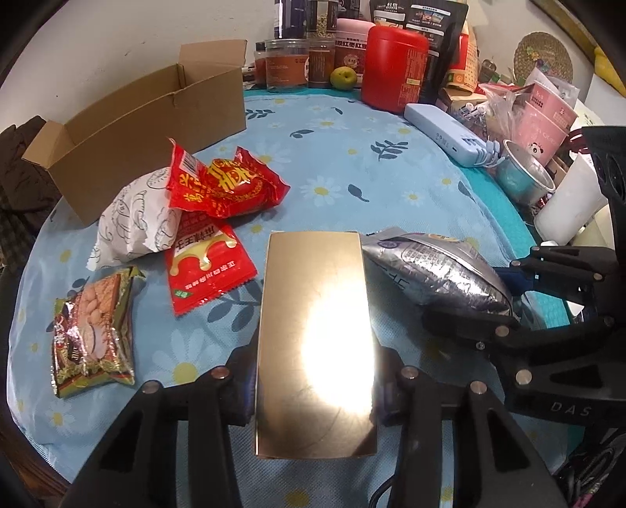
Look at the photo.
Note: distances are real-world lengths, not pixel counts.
(1) What's the spatial distance between the spot at pixel (509, 218) and the spot at pixel (300, 74)?
Solution: 40.0 cm
(2) Looking at this photo, what's the depth of the green fruit?
Solution: 35.0 cm
(3) How far into the scene is the white patterned bag, counting from the camera?
Solution: 12.5 cm
(4) how far apart the red tin at (393, 74) and the spot at pixel (177, 287)
Solution: 38.8 cm
(5) Can you see the flat red sachet?
Solution: yep
